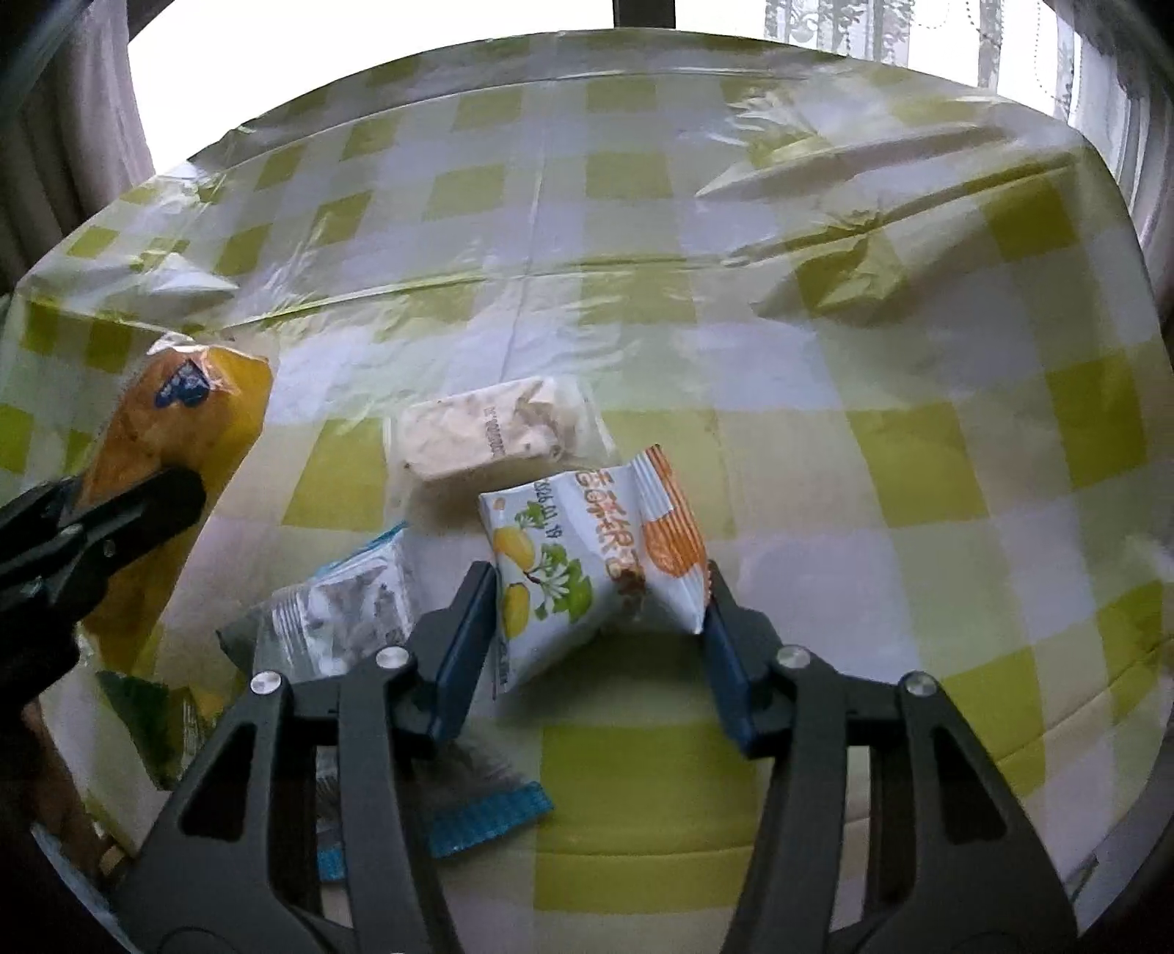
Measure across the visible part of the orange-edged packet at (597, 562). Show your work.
Real size ≈ 5.1 cm
Endpoints: (499, 590), (699, 534)
Size in the image = √((699 - 499)² + (590 - 534)²) = 208 px
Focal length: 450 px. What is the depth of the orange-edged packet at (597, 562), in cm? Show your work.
Depth = focal length · real size / size in the image = 450 · 5.1 / 208 = 11.0 cm
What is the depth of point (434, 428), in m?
0.148
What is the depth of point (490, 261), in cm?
23.8
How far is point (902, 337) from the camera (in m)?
0.168
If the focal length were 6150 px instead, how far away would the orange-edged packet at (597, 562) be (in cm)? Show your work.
Depth = focal length · real size / size in the image = 6150 · 5.1 / 208 = 150.8 cm
